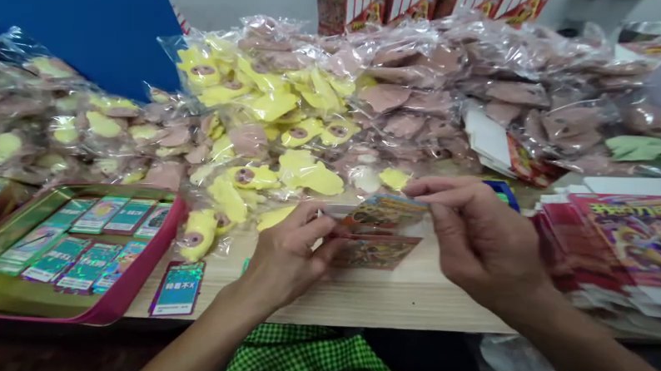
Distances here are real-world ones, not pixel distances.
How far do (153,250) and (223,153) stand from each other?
9.34 inches

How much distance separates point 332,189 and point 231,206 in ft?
0.619

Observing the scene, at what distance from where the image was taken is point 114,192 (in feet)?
1.602

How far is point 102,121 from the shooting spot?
0.454 metres

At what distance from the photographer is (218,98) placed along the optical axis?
437 mm

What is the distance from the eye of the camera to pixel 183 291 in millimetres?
369

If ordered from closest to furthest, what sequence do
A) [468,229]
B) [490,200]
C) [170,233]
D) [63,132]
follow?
[490,200] < [468,229] < [170,233] < [63,132]

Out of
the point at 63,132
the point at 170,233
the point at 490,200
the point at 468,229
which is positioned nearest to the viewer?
the point at 490,200

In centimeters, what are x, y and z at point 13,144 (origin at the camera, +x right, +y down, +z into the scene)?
(-59.5, -10.3, 42.8)

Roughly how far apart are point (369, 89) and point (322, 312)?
1.607ft

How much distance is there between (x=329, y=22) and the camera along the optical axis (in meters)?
0.902

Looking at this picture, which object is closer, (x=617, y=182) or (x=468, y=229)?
(x=468, y=229)

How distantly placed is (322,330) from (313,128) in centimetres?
49.2

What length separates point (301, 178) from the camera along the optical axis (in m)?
0.478

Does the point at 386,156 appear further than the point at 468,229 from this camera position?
Yes

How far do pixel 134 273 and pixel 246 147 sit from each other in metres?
0.306

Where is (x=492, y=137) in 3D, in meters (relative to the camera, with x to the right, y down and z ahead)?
(0.295, -0.119, 0.505)

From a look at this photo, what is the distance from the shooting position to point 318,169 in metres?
0.483

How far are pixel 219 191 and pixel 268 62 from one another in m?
0.310

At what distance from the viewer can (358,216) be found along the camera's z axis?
0.257 meters

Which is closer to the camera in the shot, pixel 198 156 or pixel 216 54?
pixel 216 54

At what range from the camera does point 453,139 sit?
550 millimetres

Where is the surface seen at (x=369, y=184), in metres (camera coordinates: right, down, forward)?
(0.073, -0.005, 0.511)
